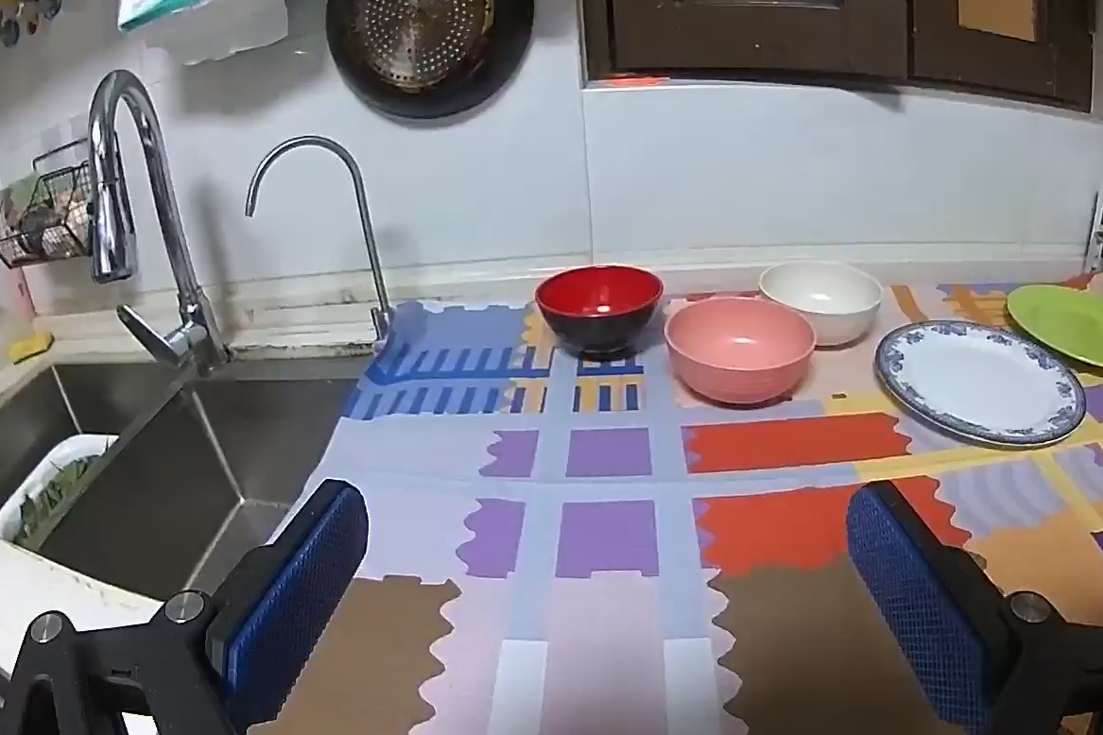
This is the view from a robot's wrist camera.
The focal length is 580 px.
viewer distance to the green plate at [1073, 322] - 0.525m
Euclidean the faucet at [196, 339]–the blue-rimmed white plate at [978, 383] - 0.808m
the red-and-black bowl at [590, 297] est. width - 0.097m
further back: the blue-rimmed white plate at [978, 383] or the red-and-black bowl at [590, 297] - The red-and-black bowl
